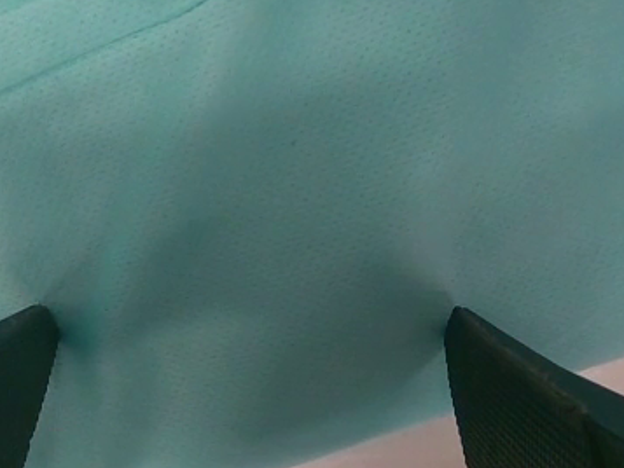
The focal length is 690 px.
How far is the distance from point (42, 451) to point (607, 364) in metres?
0.13

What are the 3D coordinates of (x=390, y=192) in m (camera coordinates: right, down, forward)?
(0.017, -0.009, 0.149)

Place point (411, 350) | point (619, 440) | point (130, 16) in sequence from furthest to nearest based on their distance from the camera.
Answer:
point (411, 350)
point (130, 16)
point (619, 440)

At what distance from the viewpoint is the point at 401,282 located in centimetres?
15.3

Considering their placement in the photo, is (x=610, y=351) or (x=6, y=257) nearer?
(x=6, y=257)

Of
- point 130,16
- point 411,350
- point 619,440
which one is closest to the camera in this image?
point 619,440

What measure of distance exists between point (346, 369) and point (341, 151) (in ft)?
0.16

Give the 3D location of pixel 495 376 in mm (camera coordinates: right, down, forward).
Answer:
(31, 24, 116)

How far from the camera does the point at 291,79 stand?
0.14 m

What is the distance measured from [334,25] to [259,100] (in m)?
0.02

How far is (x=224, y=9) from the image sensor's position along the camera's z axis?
136 mm

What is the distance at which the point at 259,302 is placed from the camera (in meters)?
0.15

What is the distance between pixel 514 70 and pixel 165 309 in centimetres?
8.9

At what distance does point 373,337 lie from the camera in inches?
6.09

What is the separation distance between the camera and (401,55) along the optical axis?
14.2 cm

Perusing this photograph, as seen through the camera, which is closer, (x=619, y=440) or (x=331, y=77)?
(x=619, y=440)

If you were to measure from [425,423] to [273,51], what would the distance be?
0.09 meters

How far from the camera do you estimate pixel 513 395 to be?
0.11 m

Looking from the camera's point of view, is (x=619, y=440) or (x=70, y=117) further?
(x=70, y=117)

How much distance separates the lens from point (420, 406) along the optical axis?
0.530 ft

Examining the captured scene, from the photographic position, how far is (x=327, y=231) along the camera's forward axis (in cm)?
14.9

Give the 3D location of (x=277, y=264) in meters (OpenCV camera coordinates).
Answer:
(-0.008, 0.007, 0.148)
